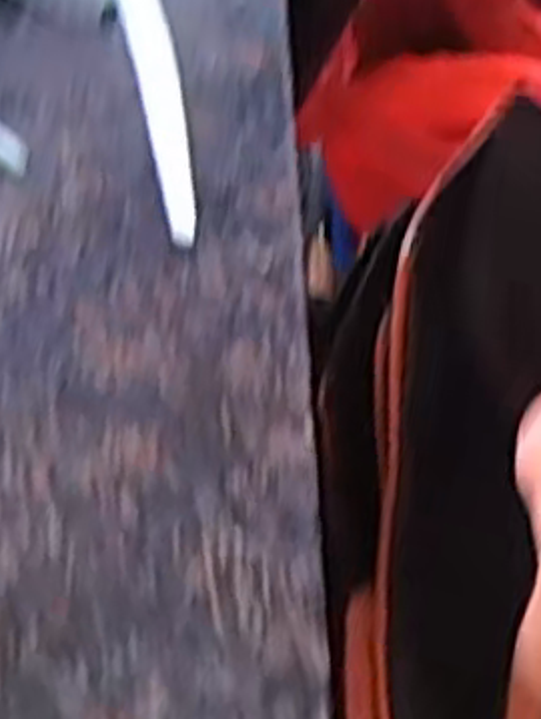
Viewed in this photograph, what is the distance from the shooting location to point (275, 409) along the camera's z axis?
29.8cm

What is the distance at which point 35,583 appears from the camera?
28.4cm

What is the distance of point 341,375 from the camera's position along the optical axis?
308mm

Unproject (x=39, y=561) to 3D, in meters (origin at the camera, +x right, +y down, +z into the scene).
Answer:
(-0.053, 0.045, 0.285)

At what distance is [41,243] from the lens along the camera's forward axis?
1.054 ft

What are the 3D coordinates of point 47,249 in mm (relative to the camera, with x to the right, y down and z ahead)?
(-61, -30, 321)

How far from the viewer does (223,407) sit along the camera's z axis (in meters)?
0.299

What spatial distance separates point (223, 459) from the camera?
0.294 meters

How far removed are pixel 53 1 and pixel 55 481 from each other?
150mm

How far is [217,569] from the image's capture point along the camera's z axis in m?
0.284

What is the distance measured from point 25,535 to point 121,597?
2.8 cm

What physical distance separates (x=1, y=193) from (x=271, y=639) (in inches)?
5.59

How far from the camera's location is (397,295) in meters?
0.297

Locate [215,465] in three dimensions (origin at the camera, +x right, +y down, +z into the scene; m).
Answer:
(-0.013, 0.025, 0.293)

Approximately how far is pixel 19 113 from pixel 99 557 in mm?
132

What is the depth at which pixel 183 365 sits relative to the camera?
11.98 inches

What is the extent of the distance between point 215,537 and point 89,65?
0.481ft

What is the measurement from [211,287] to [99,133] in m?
0.061
